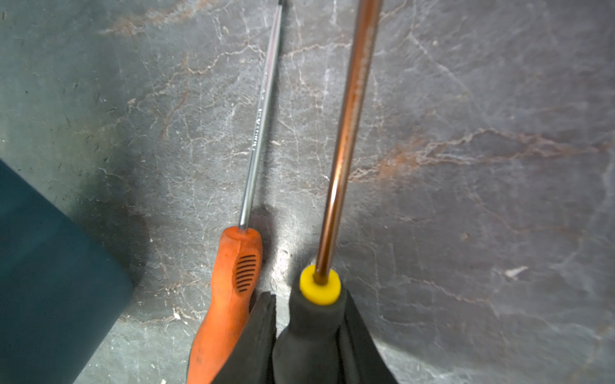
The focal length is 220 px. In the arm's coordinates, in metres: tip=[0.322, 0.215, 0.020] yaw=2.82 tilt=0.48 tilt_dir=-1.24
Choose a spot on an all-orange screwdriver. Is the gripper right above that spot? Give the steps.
All-orange screwdriver: at (232, 283)
Going straight down, the gripper lands at: (310, 295)
Gap right in the image ~ -0.029 m
Gap up in the image ~ 0.012 m
Image right, in the arm's axes = (cos(yaw), sin(yaw)) = (cos(2.82), sin(2.82)) = (-0.949, 0.316)
Image up, in the arm's axes = (-sin(yaw), cos(yaw)) = (-0.316, -0.949)
Move = gap right * image right + gap up * image up = -0.029 * (-0.949, 0.316) + 0.012 * (-0.316, -0.949) = (0.024, -0.021) m
Goal = tip + move = (0.322, 0.215) + (0.024, -0.021) = (0.346, 0.194) m
Distance to move = sqrt(0.024**2 + (-0.021)**2) = 0.032 m
Lined up (within 0.02 m)? 0.032 >= 0.02, so no
